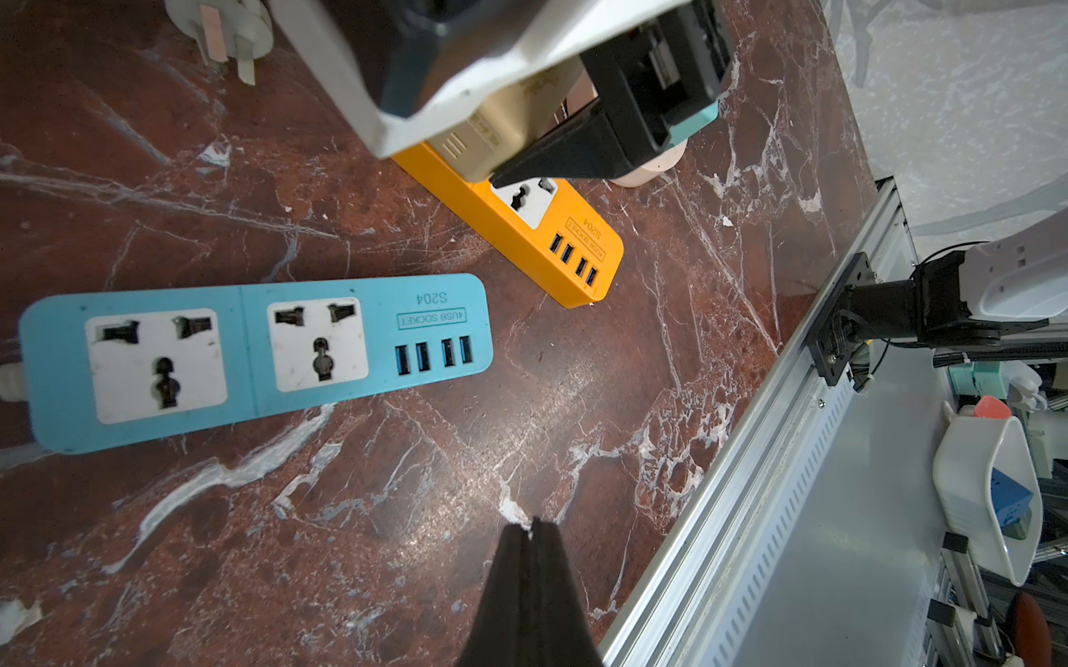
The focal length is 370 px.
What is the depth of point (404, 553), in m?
0.20
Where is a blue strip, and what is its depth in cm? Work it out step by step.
Location: (254, 346)
Endpoints: (250, 285), (262, 417)
Size in the image = sqrt((262 - 250)**2 + (417 - 285)**2) = 133 px
Physical size ~ 4.9 cm
Distance = focal length * physical size / size in the image = 370 * 4.9 / 133 = 13.6 cm
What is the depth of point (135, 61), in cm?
15.5
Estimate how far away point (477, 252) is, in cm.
22.9
